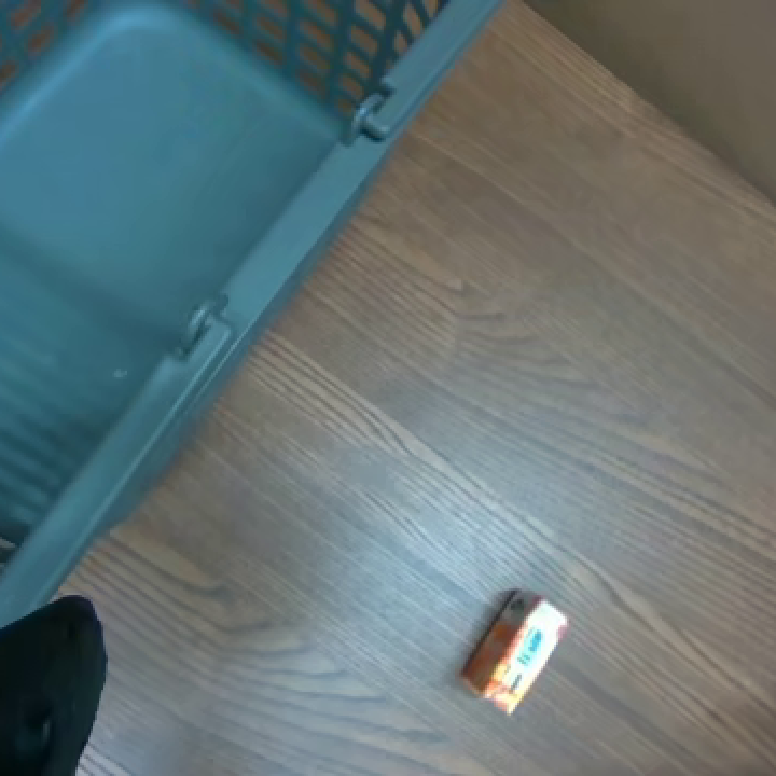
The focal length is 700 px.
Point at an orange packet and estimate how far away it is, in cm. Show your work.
Position in the image: (520, 643)
Endpoints: (485, 696), (546, 602)
Span in pixels = √((546 - 485)² + (696 - 602)²) = 112 px
Physical span ≈ 7.3 cm
Distance = focal length · physical span / span in pixels = 700 · 7.3 / 112 = 45.6 cm
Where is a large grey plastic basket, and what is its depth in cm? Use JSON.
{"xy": [121, 151], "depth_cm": 50.0}
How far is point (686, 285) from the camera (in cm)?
60.7
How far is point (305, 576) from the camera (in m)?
0.48
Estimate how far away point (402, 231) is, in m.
0.55
